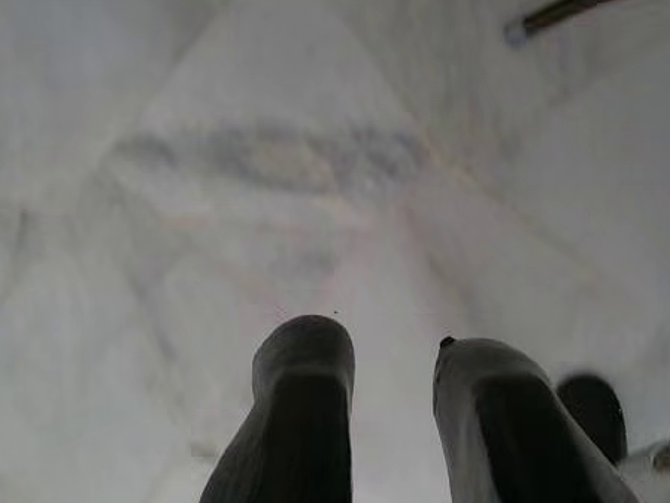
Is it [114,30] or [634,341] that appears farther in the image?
[114,30]

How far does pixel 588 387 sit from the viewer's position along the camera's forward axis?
62.3cm

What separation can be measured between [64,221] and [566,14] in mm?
650

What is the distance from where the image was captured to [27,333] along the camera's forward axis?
789 mm

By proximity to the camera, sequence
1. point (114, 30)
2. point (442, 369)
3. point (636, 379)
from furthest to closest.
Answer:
point (114, 30) → point (636, 379) → point (442, 369)

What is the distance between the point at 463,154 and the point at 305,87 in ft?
0.680

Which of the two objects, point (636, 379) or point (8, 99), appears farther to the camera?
point (8, 99)

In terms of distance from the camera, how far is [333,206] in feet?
2.325

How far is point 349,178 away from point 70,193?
0.380 meters

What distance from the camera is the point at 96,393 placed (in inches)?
29.45

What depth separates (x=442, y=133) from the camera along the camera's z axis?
0.693 meters

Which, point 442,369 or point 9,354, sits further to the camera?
point 9,354

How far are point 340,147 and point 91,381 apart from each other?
42.4cm

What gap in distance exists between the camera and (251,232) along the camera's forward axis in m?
0.728

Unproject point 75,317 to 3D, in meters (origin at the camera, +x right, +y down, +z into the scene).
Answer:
(-0.333, 0.084, 0.771)

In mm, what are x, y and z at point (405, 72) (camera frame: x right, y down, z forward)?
(81, -207, 713)

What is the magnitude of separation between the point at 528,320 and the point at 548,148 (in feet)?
0.620

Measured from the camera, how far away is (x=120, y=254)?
0.768 metres

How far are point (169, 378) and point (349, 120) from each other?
0.377 metres

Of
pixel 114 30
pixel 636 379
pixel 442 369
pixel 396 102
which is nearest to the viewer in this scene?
pixel 442 369

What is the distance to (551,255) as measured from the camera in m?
0.653

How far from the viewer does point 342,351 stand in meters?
0.097

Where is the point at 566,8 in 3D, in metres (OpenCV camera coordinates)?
(0.235, -0.248, 0.628)
